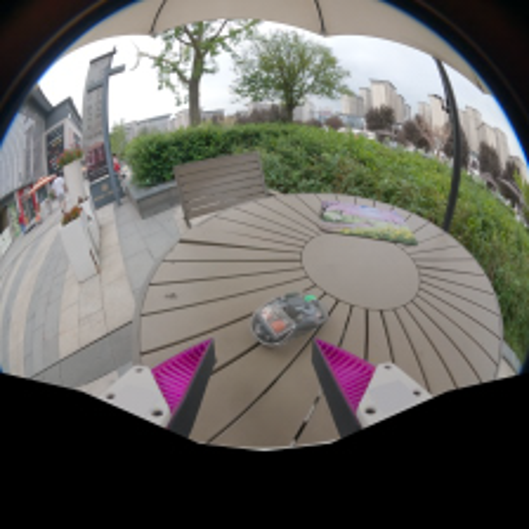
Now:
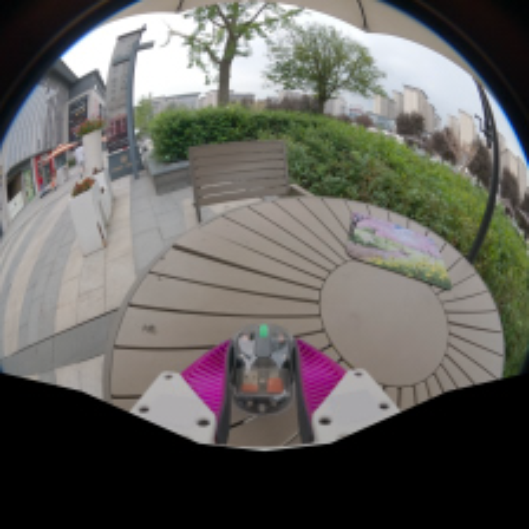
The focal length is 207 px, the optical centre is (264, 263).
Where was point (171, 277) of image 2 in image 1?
[182, 261]
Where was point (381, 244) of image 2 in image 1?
[348, 219]
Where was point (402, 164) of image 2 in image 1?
[372, 158]
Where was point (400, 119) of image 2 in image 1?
[369, 115]
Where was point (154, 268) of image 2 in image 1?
[166, 257]
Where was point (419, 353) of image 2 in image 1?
[391, 287]
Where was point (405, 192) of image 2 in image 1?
[377, 183]
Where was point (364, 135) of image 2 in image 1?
[334, 137]
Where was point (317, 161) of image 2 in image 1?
[291, 168]
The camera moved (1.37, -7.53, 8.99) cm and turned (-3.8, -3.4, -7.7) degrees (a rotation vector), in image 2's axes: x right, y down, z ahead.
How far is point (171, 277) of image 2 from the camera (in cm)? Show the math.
Same point in image 1: (182, 261)
Lens distortion: too large to triangulate
Depth ≈ 31.5 cm
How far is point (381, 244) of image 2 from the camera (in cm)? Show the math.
Same point in image 1: (348, 219)
Lens distortion: too large to triangulate
Depth ≈ 39.9 cm
